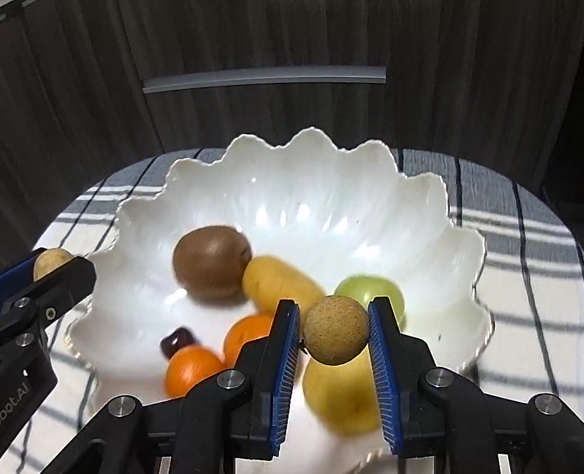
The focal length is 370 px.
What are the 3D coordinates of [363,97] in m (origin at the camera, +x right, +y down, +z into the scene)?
(0.148, -0.294, 0.718)

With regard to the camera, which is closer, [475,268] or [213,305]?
[475,268]

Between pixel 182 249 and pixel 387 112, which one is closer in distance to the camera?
pixel 182 249

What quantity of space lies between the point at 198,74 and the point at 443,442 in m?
0.84

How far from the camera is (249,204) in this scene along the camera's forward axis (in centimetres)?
32.7

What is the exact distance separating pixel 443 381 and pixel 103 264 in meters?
0.26

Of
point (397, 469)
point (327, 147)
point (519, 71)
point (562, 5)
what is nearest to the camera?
point (397, 469)

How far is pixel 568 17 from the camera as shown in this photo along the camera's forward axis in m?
0.45

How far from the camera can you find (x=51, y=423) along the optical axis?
225 millimetres

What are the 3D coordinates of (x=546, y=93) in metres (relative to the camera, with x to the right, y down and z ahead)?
(0.533, -0.300, 0.590)

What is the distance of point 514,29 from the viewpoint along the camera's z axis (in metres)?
0.52

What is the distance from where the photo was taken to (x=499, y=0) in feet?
1.58

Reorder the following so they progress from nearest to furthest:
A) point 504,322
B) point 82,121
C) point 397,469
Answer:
1. point 397,469
2. point 504,322
3. point 82,121

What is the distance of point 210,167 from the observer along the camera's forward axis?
0.32 meters

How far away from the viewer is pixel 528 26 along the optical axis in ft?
1.64

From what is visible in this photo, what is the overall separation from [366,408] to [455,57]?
2.212 ft

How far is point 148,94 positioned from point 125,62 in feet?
0.34

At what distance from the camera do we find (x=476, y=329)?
0.18 meters

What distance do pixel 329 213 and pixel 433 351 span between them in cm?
14.9

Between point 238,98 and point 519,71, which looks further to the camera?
point 238,98

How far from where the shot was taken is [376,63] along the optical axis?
65.6 centimetres

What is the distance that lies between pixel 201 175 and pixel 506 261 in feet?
0.91

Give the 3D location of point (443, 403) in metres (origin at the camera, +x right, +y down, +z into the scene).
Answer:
(0.031, 0.036, 0.067)
